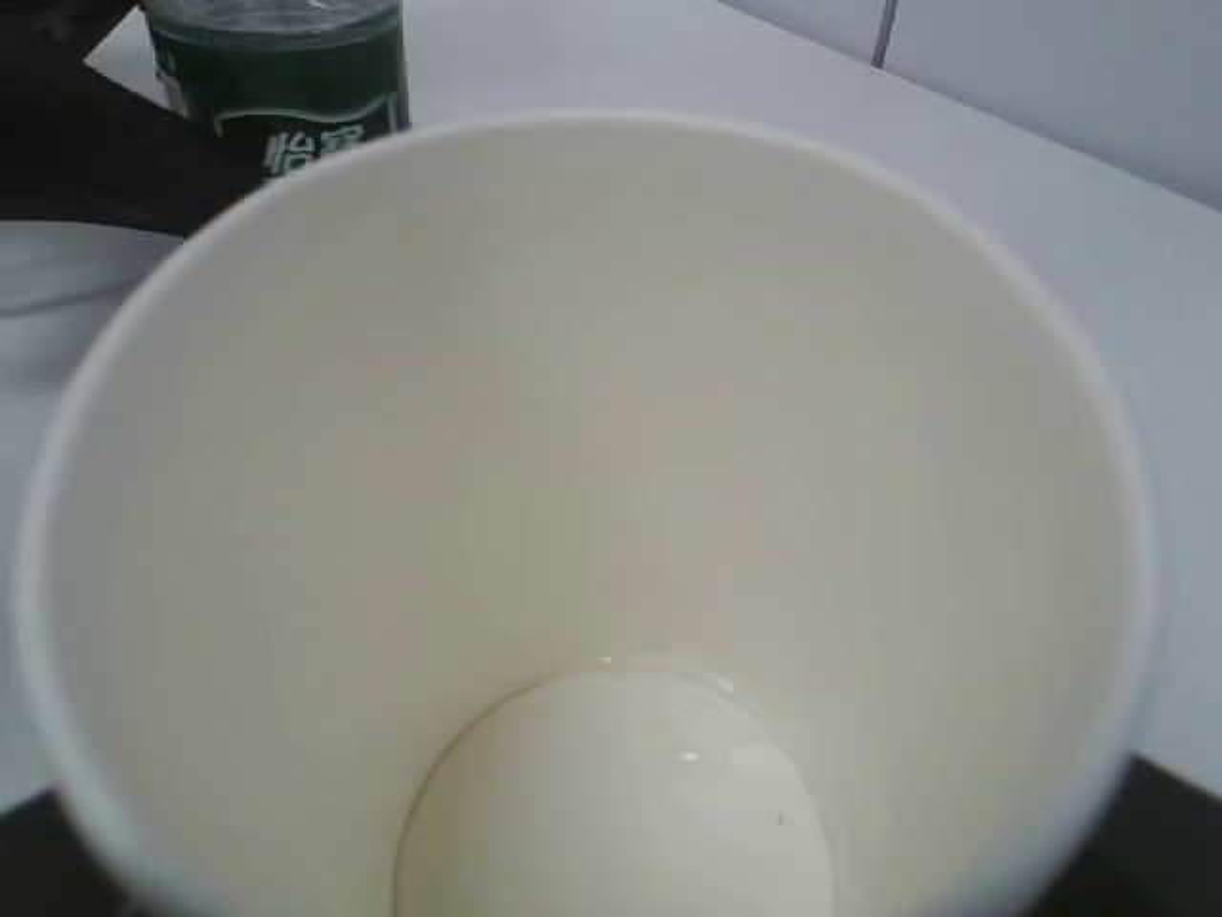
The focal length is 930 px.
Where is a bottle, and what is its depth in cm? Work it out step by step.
Pixel: (294, 81)
Edges: (167, 88), (405, 88)
Apparent span = 405 - 167 = 238 px
True span ≈ 5.5 cm
Depth = focal length × true span / apparent span = 930 × 5.5 / 238 = 21.5 cm
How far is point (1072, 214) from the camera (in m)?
0.360
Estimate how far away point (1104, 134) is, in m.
0.393
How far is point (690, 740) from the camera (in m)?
0.155
